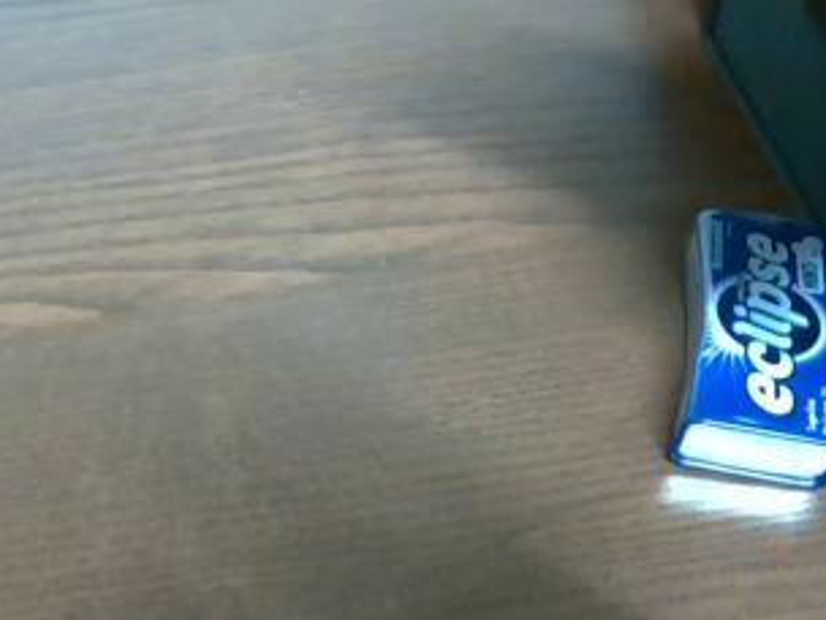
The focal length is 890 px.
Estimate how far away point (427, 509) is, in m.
0.231
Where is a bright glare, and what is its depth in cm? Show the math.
Pixel: (707, 496)
Opposite edges: (663, 489), (811, 509)
Size in the image = sqrt((811 - 663)^2 + (509 - 489)^2) = 149 px
True size: about 3.7 cm
Depth = focal length * true size / size in the image = 890 * 3.7 / 149 = 22.1 cm
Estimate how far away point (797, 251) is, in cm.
24.3
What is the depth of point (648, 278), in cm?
27.6
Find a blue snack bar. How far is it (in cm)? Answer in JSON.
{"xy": [762, 428], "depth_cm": 21.2}
